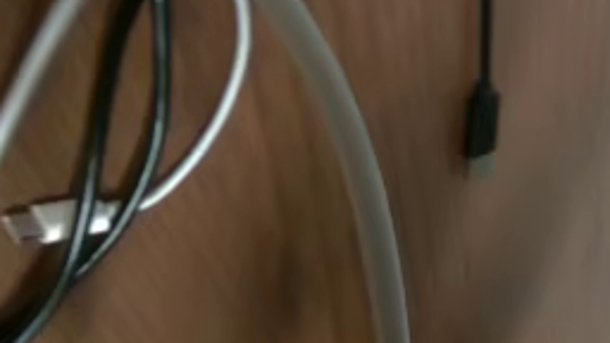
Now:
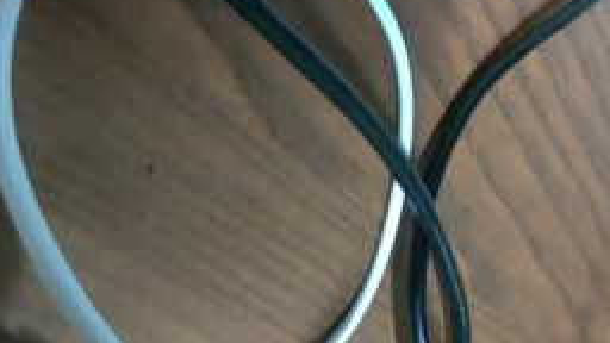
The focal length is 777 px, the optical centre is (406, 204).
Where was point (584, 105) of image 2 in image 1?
[350, 2]
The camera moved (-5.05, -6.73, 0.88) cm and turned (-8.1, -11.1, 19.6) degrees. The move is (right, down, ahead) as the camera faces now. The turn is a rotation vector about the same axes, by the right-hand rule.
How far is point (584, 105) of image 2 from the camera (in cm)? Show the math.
In image 1: (350, 2)
Lens distortion: small
Corrected for the turn = (350, 2) rotated by (8.1, 11.1, -19.6) degrees = (412, -111)
Disparity in y = -111 - 105 = -216 px
Pixels from centre = -111 - 204 = -315 px
Depth = (focal length · move down - pixels from centre · move ahead) / disparity = (777 · (-6.73) - (-315) · 0.88) / (-216) = (-5229.21 - (-277.2)) / (-216) = -4952.01 / (-216) = 22.9 cm
